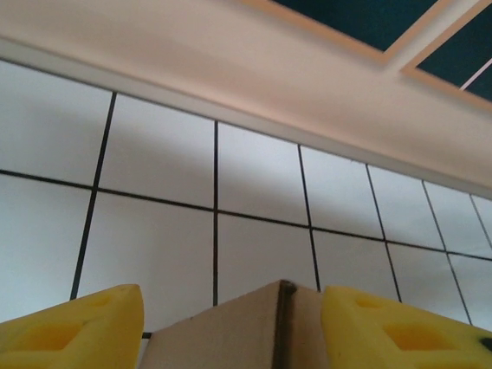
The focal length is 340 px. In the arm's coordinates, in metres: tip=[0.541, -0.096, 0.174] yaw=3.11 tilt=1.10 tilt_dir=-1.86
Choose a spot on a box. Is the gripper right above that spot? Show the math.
Box: at (260, 328)
Spot straight below the gripper: (118, 356)
Error right in the image ≈ 0.018 m
Error up in the image ≈ -0.003 m
Image right, in the arm's axes = (cos(yaw), sin(yaw)) = (cos(3.11), sin(3.11)) = (-1.000, 0.032)
Image up, in the arm's axes = (-sin(yaw), cos(yaw)) = (-0.032, -1.000)
Move = error right × image right + error up × image up = 0.018 × (-1.000, 0.032) + (-0.003) × (-0.032, -1.000) = (-0.018, 0.004) m
Goal = tip + move = (0.541, -0.096) + (-0.018, 0.004) = (0.523, -0.092) m
Distance to move = √((-0.018)² + 0.004²) = 0.018 m
Lined up (within 0.02 m)? 0.018 < 0.02, so yes
